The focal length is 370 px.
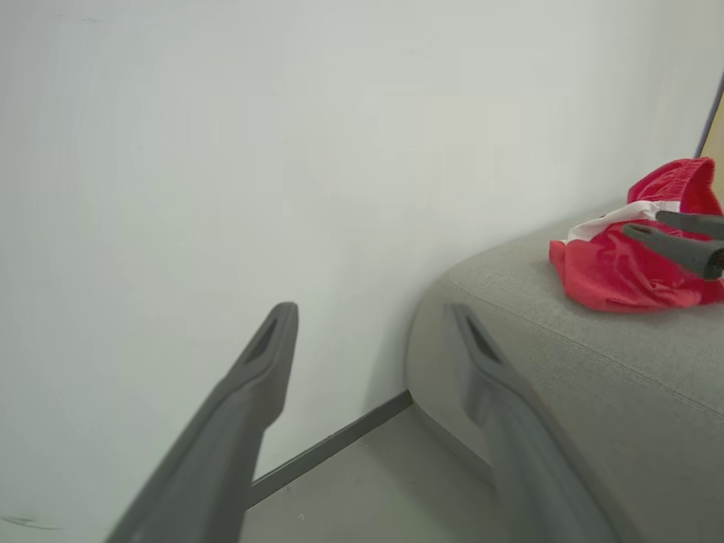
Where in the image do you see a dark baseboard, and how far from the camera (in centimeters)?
[334,445], 64.8 centimeters

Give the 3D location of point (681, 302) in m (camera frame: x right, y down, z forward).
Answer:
(0.333, 0.033, 0.361)

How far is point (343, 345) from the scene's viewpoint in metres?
0.569

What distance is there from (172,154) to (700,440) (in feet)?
1.778

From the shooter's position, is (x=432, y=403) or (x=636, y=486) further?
(x=432, y=403)

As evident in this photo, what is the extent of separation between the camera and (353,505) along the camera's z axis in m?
0.576

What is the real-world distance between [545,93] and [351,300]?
1.637 ft

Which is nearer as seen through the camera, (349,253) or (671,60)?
(349,253)

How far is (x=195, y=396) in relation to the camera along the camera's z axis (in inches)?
17.52

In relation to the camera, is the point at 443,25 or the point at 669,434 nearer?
the point at 669,434

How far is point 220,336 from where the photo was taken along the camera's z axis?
0.435 m

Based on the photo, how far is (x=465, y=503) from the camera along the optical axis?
0.572 meters

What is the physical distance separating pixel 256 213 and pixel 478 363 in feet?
1.181

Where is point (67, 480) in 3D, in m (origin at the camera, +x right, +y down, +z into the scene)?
(-0.309, 0.220, 0.388)

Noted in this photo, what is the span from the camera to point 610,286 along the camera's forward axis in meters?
0.400

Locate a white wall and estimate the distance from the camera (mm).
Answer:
(198, 151), 346 mm

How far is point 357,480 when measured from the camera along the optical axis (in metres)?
0.614

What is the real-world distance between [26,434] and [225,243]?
25.8 cm

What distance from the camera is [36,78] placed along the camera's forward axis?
0.856ft
